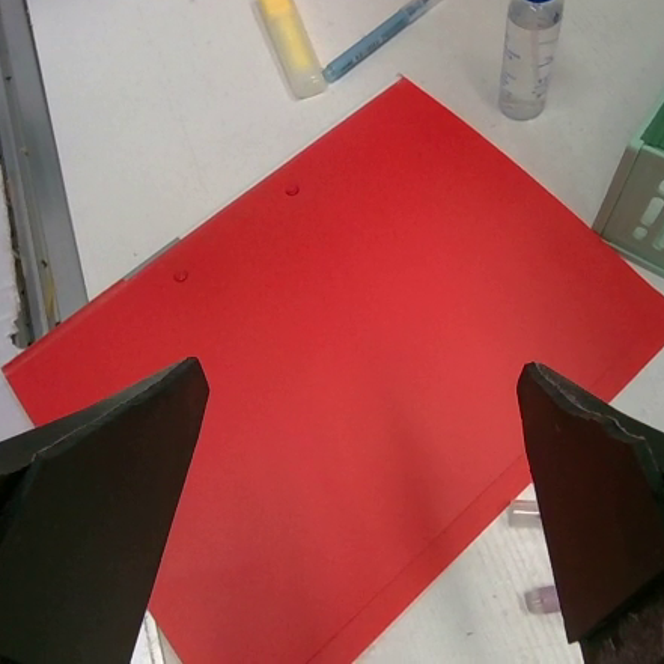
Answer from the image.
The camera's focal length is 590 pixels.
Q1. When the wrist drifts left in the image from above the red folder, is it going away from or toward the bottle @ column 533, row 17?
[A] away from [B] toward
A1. [A]

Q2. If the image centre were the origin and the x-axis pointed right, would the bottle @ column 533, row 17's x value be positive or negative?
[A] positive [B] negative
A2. [A]

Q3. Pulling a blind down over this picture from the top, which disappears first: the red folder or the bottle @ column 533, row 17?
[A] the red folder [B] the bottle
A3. [B]

